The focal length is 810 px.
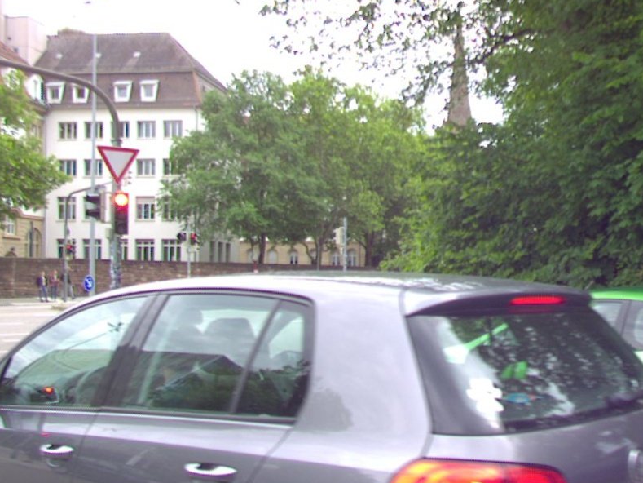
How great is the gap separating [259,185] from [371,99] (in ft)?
74.7

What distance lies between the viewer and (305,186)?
59.5m

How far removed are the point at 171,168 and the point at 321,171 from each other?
496 inches

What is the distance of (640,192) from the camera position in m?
9.23

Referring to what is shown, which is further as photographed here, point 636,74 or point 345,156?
point 345,156

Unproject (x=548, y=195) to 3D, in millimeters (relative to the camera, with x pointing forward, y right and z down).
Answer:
(10854, 3110, -617)

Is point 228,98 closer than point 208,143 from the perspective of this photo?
No

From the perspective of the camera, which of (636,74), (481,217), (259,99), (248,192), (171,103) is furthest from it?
(171,103)

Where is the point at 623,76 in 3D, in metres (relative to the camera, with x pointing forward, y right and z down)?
(9.43, 3.62, -1.92)

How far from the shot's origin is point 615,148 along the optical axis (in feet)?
36.8

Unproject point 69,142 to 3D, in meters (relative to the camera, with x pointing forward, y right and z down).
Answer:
(75.92, -22.21, -8.58)

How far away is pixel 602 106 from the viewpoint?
9841 mm

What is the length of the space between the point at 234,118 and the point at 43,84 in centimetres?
2000

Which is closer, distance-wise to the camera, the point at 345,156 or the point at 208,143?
the point at 208,143

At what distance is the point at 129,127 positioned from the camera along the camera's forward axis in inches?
2777

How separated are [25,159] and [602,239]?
1543 inches

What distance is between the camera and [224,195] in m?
64.4

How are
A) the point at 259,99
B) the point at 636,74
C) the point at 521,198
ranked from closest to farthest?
the point at 636,74 → the point at 521,198 → the point at 259,99

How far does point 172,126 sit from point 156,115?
62.9 inches

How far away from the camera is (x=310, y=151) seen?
2671 inches

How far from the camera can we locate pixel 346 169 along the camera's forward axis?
77537mm

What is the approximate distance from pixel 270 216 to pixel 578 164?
168 ft

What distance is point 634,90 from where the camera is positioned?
10991 mm
